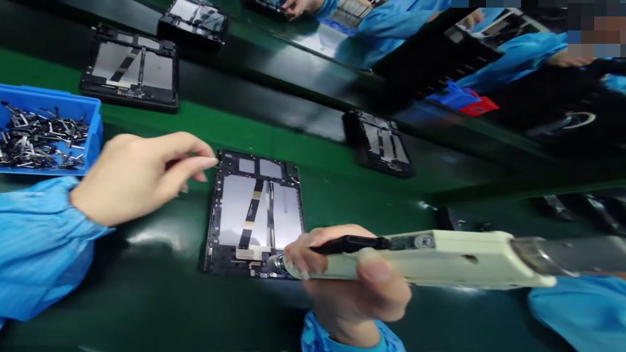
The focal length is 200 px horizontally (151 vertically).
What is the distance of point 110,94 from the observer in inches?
8.97

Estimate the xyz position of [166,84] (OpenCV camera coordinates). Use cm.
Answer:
(-24.5, -22.9, 31.1)

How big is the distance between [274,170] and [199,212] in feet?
0.529

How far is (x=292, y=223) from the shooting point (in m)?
0.322

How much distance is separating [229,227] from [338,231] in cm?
13.4

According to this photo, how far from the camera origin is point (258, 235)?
0.891 ft

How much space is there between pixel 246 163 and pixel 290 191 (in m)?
0.096

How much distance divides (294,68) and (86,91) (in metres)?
0.676

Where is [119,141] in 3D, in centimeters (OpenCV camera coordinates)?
(-11.9, -3.4, 9.7)

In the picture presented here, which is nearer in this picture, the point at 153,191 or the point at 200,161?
the point at 153,191

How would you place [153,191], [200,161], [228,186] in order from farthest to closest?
1. [228,186]
2. [200,161]
3. [153,191]

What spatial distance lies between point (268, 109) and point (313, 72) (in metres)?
0.380

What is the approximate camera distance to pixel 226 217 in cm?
24.8

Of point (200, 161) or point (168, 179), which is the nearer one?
point (168, 179)

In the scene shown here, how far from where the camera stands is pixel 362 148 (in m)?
0.608

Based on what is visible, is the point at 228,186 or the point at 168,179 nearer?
the point at 168,179

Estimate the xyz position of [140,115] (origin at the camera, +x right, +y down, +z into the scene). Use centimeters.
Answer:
(-28.7, -15.6, 28.5)

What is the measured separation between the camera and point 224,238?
0.230 meters

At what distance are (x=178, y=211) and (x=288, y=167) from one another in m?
0.218

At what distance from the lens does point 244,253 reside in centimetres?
24.2

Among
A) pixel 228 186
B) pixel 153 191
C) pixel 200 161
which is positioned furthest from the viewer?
pixel 228 186

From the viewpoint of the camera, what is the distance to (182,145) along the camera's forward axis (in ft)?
0.405

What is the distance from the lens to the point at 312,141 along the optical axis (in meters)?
0.534
